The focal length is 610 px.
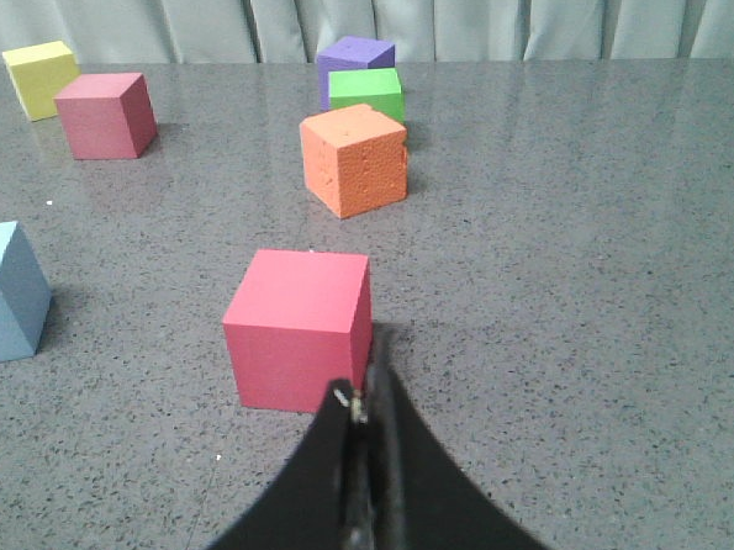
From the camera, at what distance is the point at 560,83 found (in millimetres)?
663

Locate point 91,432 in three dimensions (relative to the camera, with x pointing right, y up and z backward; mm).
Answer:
(-140, -80, -311)

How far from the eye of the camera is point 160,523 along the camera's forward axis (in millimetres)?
271

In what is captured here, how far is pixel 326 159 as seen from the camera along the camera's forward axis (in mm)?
446

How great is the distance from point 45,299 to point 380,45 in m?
0.394

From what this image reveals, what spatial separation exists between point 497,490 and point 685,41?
2.113ft

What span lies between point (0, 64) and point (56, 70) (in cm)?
24.4

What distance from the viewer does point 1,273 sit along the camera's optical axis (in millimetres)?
330

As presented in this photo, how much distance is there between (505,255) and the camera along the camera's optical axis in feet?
1.368

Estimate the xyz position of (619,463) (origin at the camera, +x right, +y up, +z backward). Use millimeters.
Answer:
(117, -87, -288)

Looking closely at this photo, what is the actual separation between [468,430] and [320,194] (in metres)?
0.241

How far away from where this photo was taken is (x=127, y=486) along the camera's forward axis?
286 millimetres

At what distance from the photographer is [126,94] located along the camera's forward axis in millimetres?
529

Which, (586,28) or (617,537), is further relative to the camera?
(586,28)

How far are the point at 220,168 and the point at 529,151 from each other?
27.5 centimetres

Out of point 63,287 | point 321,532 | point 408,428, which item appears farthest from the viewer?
point 63,287

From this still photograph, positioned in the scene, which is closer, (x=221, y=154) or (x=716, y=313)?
(x=716, y=313)

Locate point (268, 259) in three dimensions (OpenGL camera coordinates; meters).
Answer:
(-0.053, 0.008, -0.322)

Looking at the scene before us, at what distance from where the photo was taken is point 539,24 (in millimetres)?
702

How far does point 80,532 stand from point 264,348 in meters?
0.111

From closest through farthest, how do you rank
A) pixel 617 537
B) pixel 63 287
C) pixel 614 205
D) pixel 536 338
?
1. pixel 617 537
2. pixel 536 338
3. pixel 63 287
4. pixel 614 205

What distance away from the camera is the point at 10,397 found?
33.1 cm

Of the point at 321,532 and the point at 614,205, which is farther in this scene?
the point at 614,205
